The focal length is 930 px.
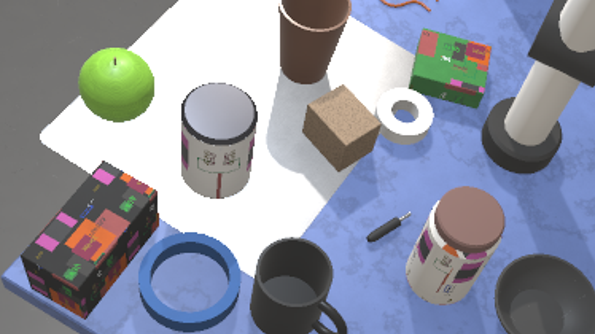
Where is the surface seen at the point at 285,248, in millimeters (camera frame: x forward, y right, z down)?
(893, -11, 79)

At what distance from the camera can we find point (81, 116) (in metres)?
1.024

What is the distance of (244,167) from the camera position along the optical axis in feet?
3.135

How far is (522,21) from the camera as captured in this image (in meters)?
1.178

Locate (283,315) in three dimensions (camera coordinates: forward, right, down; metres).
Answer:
(0.862, -0.013, 0.139)

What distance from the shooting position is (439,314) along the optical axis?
0.946 m

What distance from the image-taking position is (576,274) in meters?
0.953

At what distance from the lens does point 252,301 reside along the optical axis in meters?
0.905

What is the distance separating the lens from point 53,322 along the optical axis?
177.8cm

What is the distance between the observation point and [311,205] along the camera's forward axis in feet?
3.273

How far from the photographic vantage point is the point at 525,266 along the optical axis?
961 millimetres

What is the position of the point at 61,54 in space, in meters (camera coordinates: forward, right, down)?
(2.108, -0.510, -0.240)
